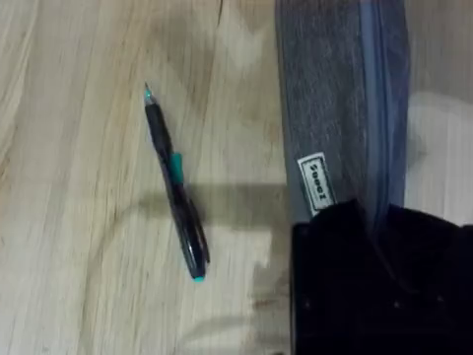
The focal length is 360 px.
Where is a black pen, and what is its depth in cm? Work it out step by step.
Location: (170, 159)
Edge pixels: (151, 92), (203, 278)
Size in the image = sqrt((203 - 151)**2 + (278 - 92)**2) = 193 px
Real size ~ 14.1 cm
Distance = focal length * real size / size in the image = 360 * 14.1 / 193 = 26.3 cm
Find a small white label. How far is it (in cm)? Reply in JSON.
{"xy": [312, 167], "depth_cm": 20.0}
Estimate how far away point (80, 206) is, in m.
0.26
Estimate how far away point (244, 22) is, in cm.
27.8
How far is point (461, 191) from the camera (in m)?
0.27
